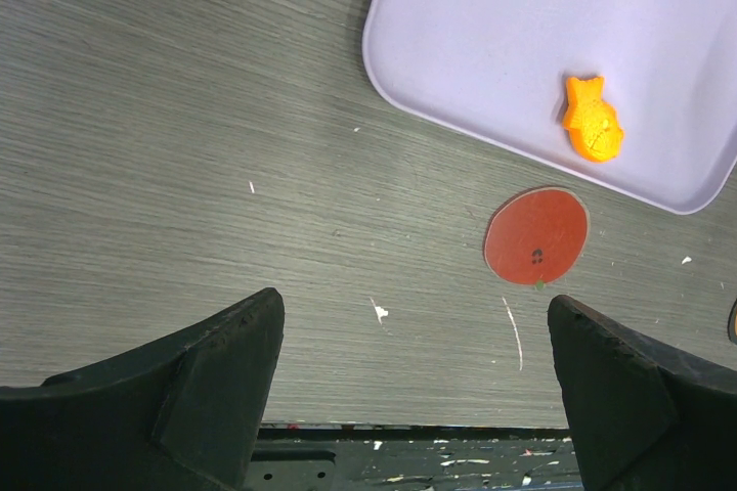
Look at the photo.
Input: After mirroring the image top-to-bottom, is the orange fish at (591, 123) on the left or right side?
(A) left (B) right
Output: (B) right
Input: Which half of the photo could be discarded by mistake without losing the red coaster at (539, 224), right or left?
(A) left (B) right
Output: (A) left
